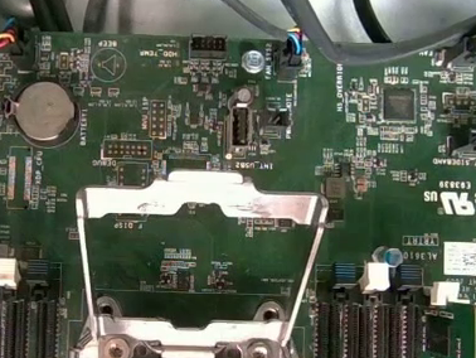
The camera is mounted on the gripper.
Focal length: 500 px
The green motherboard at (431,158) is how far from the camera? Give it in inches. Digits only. 6.8
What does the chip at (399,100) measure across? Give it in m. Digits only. 0.011
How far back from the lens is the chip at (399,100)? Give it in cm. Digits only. 17.4
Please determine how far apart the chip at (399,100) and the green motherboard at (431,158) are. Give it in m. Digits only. 0.023
